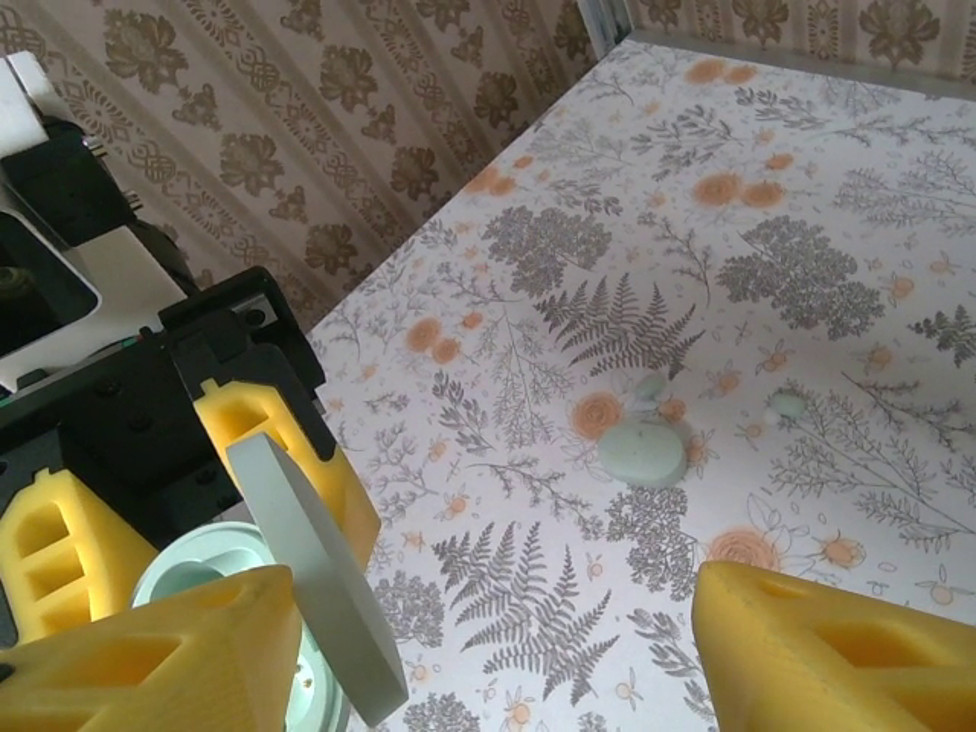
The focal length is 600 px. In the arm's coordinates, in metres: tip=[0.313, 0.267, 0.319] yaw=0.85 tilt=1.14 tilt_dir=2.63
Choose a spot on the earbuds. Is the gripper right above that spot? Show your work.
Earbuds: at (641, 453)
Spot straight below the gripper: below the image
Offset right in the image: about -0.017 m
Offset up in the image: about 0.166 m
Image right, in the arm's axes = (cos(yaw), sin(yaw)) = (cos(0.85), sin(0.85)) = (0.660, 0.751)
Image up, in the arm's axes = (-sin(yaw), cos(yaw)) = (-0.751, 0.660)
Move = offset right * image right + offset up * image up = -0.017 * (0.660, 0.751) + 0.166 * (-0.751, 0.660) = (-0.136, 0.097) m
Target = tip + move = (0.313, 0.267) + (-0.136, 0.097) = (0.177, 0.364) m
Distance to move = sqrt((-0.136)^2 + 0.097^2) = 0.167 m
Lined up (within 0.02 m)? 0.167 >= 0.02, so no
